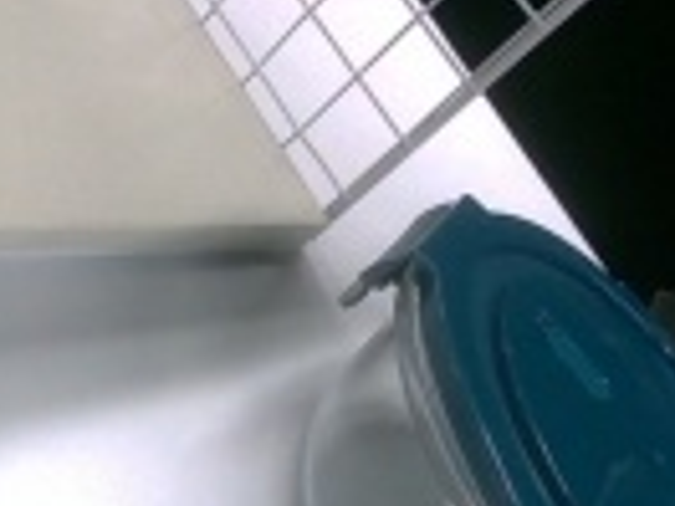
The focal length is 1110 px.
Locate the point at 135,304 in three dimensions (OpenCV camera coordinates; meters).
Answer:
(-0.050, 0.013, 0.272)

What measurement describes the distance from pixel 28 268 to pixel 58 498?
58 millimetres

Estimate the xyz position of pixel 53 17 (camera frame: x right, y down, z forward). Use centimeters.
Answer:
(-7.5, -6.1, 29.7)

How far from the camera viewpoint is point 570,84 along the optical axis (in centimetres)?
125.3

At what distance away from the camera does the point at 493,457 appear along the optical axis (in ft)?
0.686

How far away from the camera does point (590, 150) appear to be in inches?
48.91

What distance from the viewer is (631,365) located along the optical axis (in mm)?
288

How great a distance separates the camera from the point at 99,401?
0.792 feet

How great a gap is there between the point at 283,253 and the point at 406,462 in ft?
0.393

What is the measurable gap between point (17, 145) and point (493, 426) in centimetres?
12.4

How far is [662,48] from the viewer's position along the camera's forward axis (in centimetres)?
119.7

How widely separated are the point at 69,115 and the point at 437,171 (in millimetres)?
222

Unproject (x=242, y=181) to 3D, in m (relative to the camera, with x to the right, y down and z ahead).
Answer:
(-0.027, -0.020, 0.317)

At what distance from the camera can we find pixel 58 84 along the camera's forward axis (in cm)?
28.1

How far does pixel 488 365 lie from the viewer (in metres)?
0.234

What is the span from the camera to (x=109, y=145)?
28.0 centimetres
